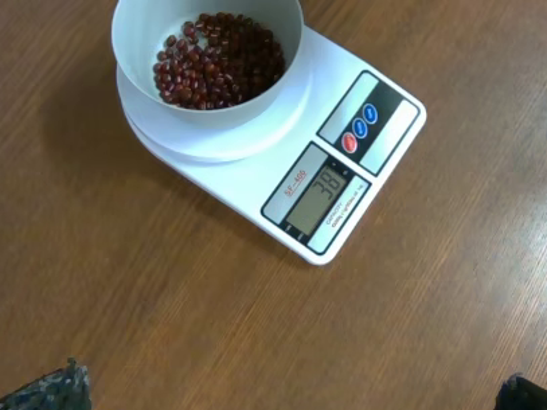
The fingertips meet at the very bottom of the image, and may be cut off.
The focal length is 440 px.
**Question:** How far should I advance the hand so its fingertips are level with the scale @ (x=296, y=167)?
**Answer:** 24.0 centimetres

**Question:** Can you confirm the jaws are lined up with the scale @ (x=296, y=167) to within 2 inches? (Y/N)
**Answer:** Y

